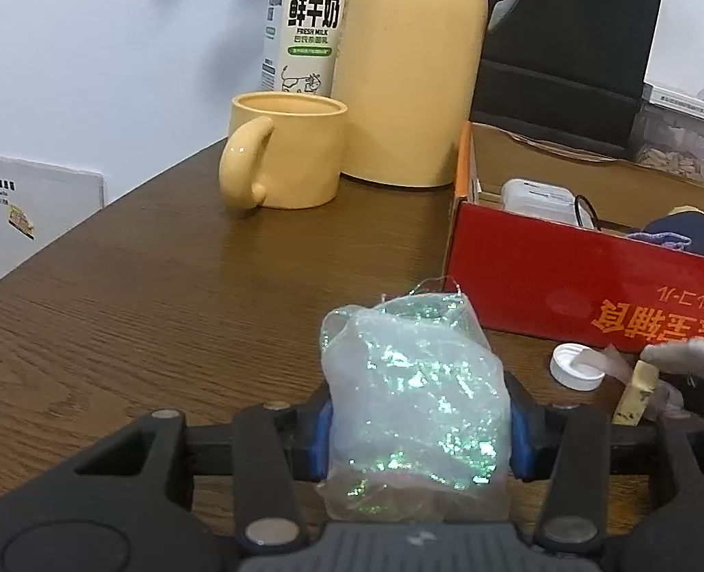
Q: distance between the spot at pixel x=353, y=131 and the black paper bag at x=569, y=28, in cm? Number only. 28.9
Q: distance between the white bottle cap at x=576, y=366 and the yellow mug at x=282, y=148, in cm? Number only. 25.1
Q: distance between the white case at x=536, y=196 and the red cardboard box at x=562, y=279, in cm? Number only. 12.8
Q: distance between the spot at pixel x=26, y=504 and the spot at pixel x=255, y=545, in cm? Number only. 3.6
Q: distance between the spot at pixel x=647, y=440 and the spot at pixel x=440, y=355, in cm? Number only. 5.2
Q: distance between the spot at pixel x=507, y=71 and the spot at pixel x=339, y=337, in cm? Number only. 51.2
